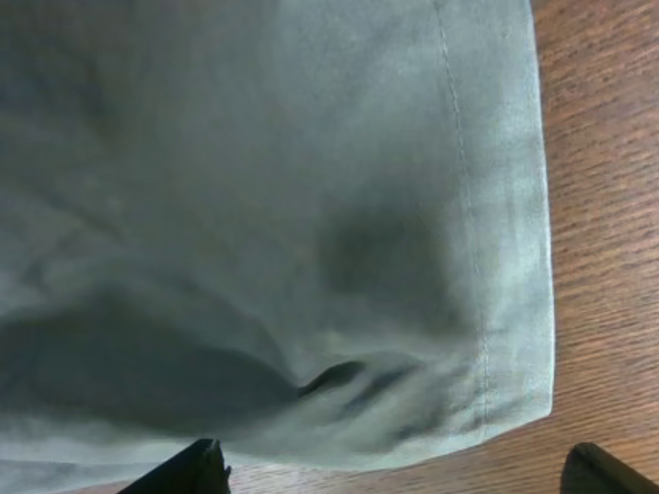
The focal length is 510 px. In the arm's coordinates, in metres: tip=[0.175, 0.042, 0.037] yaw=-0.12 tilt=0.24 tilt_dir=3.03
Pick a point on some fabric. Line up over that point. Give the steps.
Fabric: pixel (222, 209)
Going straight down, the gripper lands at: (436, 339)
Gap right in the image ≈ -0.059 m
Gap up in the image ≈ 0.032 m
Image right, in the arm's axes = (cos(yaw), sin(yaw)) = (cos(-0.12), sin(-0.12)) = (0.993, -0.120)
Image up, in the arm's axes = (-sin(yaw), cos(yaw)) = (0.120, 0.993)
Move = gap right · image right + gap up · image up = -0.059 · (0.993, -0.120) + 0.032 · (0.120, 0.993) = (-0.055, 0.039) m
New position = tip + move = (0.175, 0.042) + (-0.055, 0.039) = (0.120, 0.081) m
Distance to move = √((-0.055)² + 0.039²) = 0.067 m
Already lined up (within 0.02 m)? 0.067 ≥ 0.02, so no
